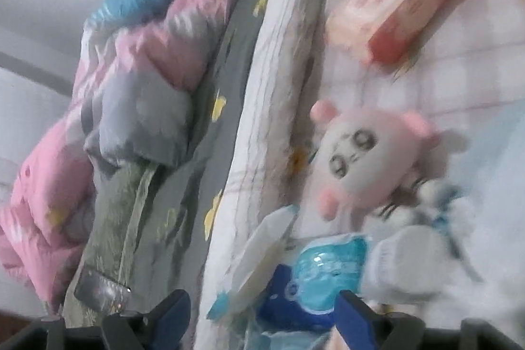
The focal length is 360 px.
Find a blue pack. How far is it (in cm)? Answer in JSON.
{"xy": [303, 288], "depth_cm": 32.4}
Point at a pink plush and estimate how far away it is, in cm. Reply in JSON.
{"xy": [367, 152], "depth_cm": 29.9}
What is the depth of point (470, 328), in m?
0.08
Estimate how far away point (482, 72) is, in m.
0.29
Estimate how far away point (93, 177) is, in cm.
106.9
